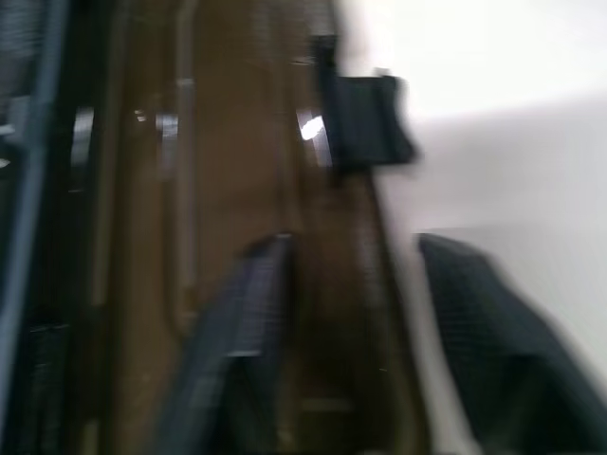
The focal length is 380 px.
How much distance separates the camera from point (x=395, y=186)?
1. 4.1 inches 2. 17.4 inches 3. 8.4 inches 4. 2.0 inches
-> 1
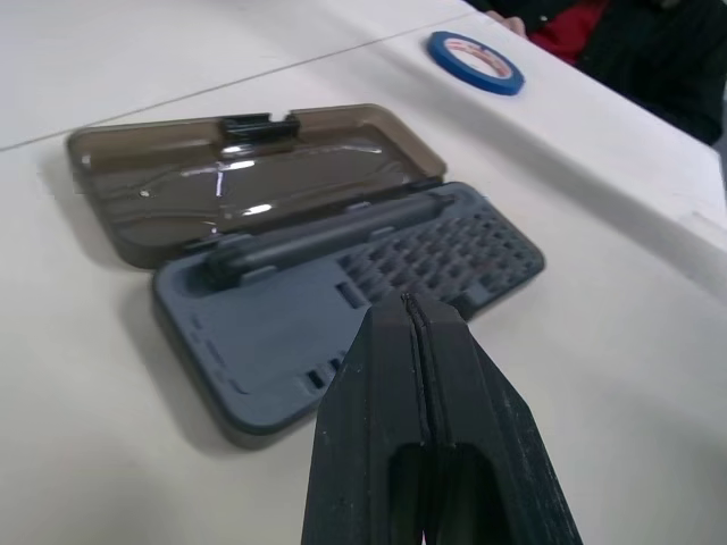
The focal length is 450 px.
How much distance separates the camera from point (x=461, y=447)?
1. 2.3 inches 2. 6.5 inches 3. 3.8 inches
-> 1
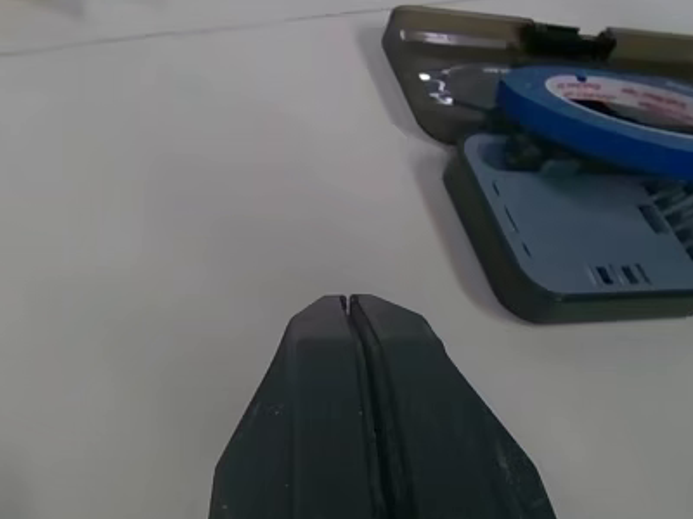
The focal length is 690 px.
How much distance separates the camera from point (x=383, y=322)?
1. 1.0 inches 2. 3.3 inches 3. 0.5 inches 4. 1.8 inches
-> 2
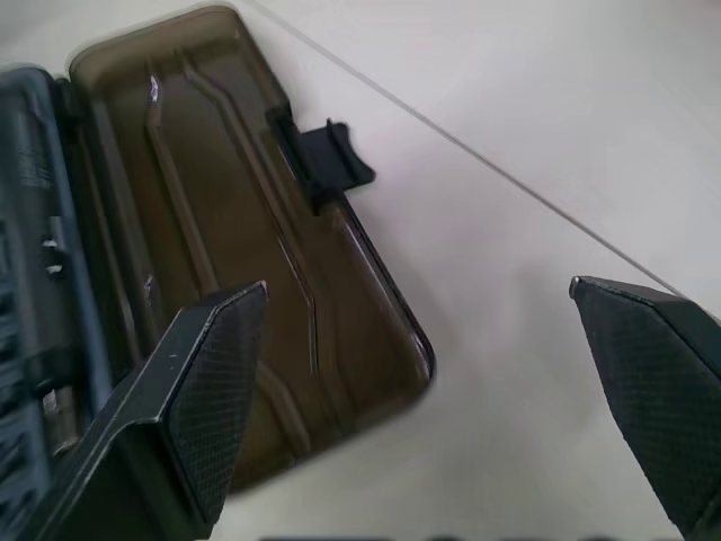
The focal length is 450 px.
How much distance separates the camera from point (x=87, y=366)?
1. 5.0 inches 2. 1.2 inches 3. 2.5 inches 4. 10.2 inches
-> 1
